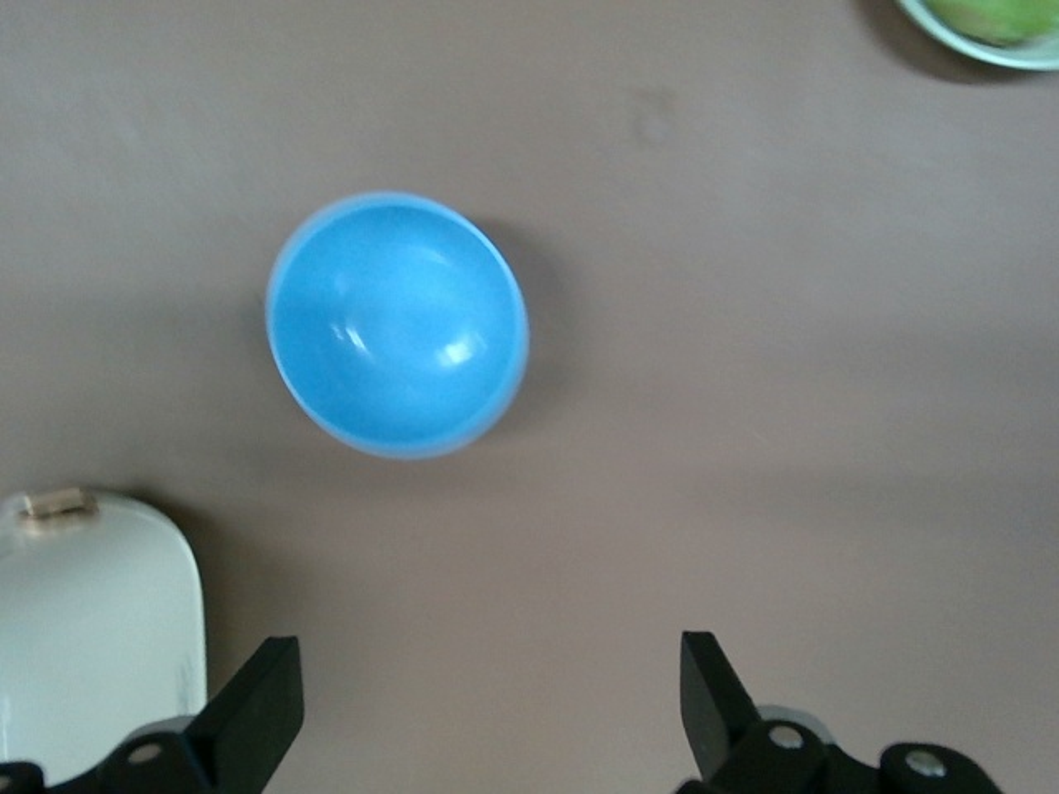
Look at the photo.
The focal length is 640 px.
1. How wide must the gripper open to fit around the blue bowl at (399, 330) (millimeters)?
Measured across, the blue bowl at (399, 330) comes to 135 millimeters.
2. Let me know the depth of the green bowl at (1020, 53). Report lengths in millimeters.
Along the camera's viewing axis, the green bowl at (1020, 53) is 329 millimeters out.
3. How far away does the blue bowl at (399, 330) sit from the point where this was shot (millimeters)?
The blue bowl at (399, 330) lies at roughly 379 millimeters from the camera.
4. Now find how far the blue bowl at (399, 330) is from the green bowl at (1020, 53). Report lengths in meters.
Measured point to point, the green bowl at (1020, 53) and the blue bowl at (399, 330) are 0.361 meters apart.
